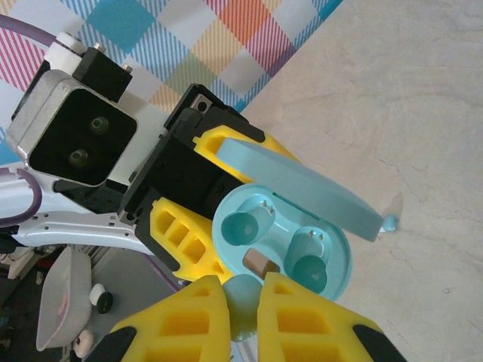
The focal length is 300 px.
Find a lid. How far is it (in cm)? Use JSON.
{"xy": [312, 192], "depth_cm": 7.8}
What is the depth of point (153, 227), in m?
0.148
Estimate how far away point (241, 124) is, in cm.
14.4
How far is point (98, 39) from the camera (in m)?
0.539
